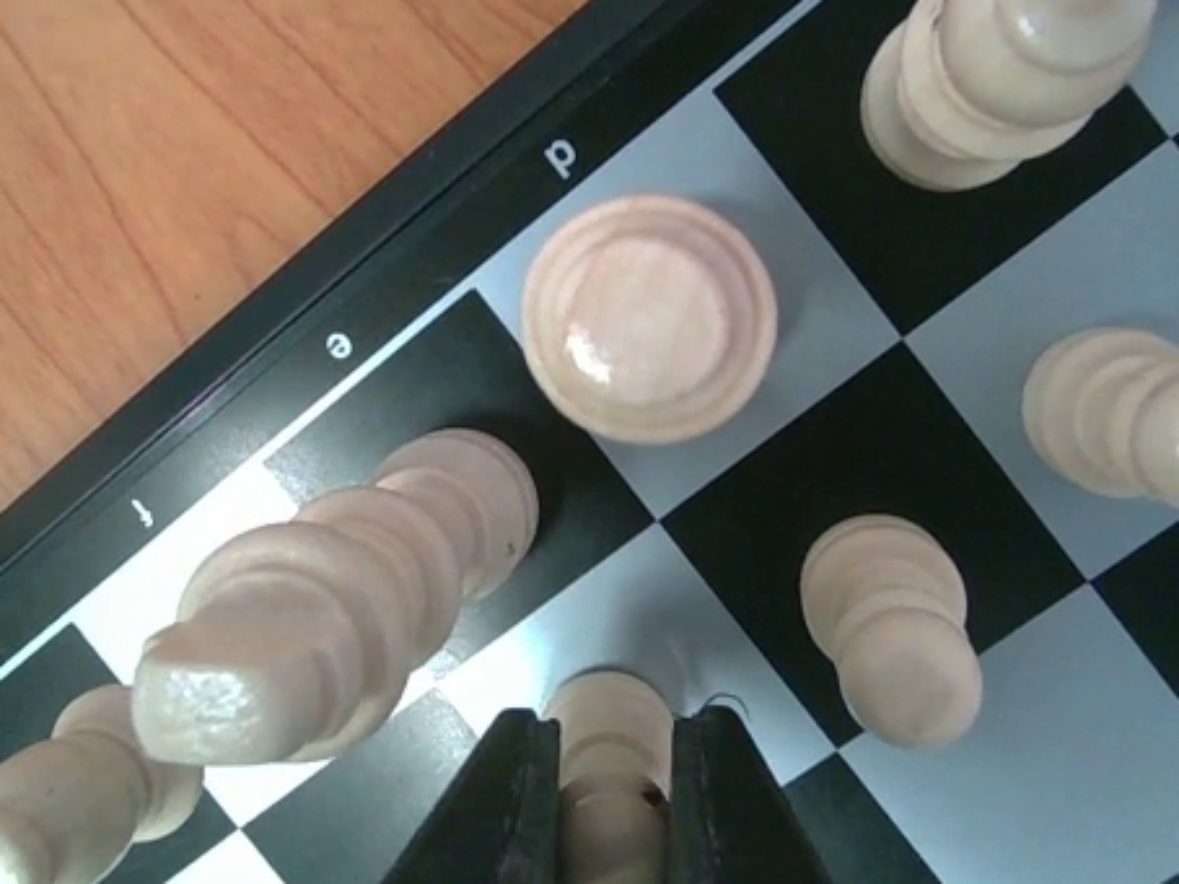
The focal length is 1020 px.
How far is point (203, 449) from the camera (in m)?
0.11
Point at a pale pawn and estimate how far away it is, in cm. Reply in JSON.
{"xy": [58, 815], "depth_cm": 7.9}
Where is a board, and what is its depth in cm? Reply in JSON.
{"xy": [1175, 828], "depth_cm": 10.6}
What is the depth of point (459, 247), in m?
0.11
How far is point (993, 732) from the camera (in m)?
0.11
